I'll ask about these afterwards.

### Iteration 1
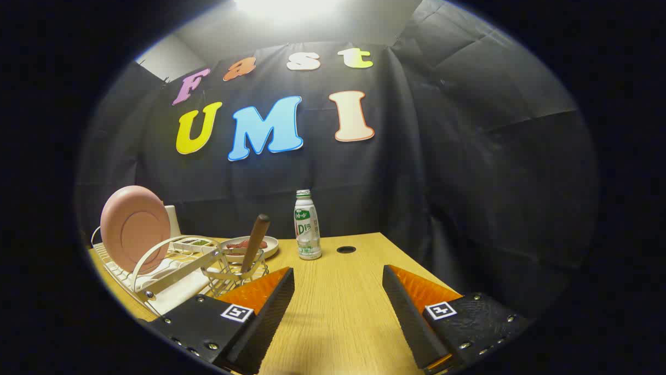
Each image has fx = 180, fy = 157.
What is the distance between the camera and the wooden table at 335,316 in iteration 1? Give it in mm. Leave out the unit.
170

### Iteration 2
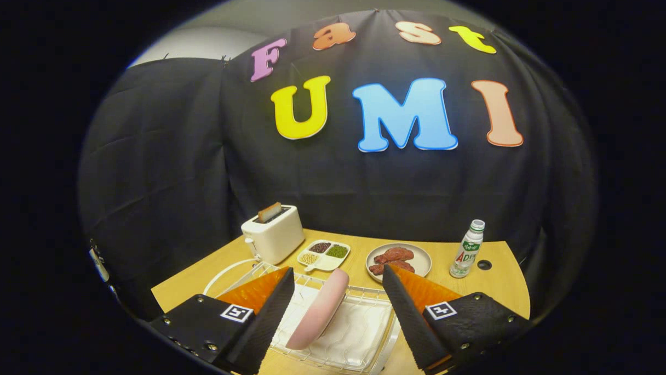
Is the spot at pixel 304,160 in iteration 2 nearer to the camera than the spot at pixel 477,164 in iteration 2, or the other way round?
spot at pixel 477,164 in iteration 2
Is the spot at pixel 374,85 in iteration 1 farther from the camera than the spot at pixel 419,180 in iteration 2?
yes

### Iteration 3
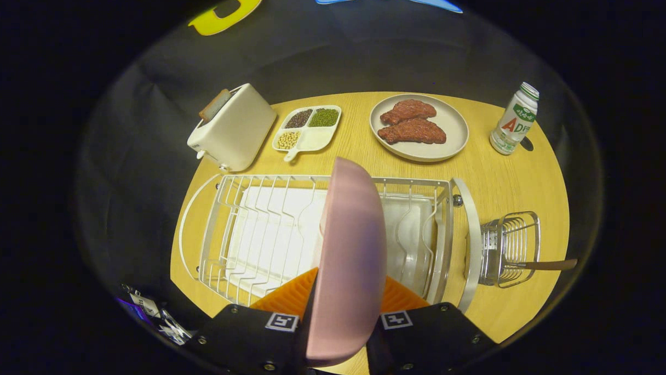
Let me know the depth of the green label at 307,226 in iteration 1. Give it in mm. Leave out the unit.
411
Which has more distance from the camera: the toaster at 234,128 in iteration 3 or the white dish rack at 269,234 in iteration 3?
toaster

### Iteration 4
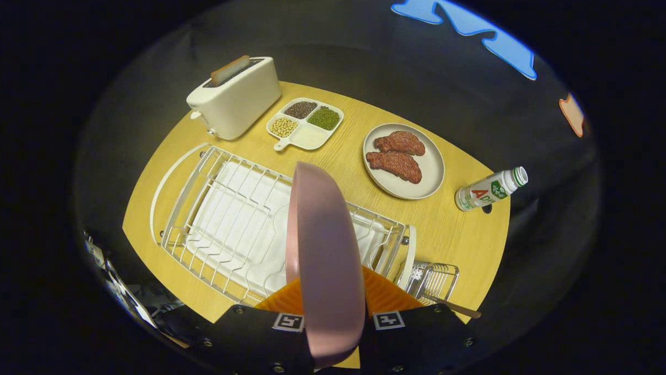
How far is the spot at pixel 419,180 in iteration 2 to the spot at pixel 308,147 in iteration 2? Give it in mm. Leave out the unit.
477
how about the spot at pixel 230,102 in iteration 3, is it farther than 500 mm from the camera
no

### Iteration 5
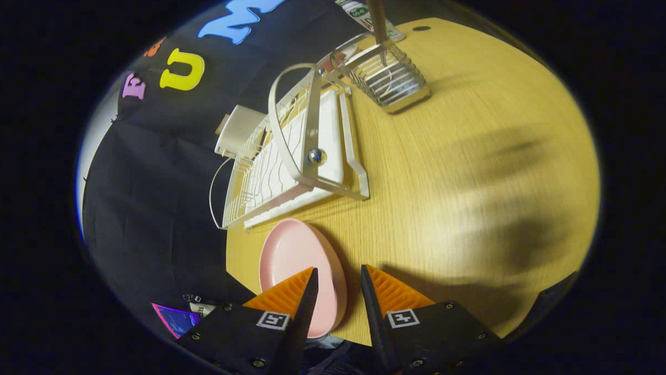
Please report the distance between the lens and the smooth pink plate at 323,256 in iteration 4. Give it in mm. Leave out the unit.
75
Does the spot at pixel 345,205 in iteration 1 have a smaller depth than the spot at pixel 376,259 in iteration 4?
no
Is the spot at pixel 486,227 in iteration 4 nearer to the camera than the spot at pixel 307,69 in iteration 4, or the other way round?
spot at pixel 486,227 in iteration 4
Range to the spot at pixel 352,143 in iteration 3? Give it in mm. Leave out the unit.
344
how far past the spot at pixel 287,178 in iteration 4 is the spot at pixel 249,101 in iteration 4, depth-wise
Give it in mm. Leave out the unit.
54
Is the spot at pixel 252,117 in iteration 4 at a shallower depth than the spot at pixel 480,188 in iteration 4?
no
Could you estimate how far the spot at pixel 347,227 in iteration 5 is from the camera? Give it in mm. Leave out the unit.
188
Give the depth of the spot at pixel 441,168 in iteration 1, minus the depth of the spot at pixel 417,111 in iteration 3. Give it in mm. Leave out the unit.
261
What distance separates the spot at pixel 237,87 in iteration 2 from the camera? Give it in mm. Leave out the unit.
818
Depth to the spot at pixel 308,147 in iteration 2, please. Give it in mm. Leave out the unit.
758
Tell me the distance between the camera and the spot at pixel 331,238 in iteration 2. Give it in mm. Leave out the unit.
690
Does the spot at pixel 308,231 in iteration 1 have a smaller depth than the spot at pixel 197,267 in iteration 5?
yes
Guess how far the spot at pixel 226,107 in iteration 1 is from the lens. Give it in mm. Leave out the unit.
731
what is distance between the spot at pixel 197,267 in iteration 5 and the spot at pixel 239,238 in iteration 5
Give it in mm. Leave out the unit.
696
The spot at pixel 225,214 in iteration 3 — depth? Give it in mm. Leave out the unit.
354
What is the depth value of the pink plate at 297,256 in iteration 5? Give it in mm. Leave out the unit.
228
